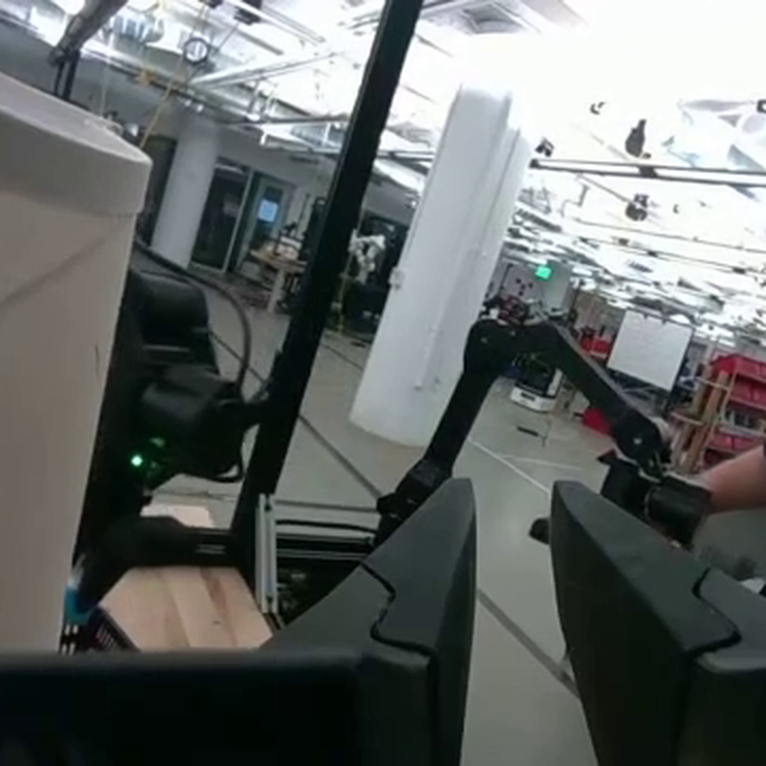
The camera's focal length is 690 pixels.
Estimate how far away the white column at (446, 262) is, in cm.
352.3
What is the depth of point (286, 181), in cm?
456.1
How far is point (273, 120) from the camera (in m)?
4.491
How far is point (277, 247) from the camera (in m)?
4.607
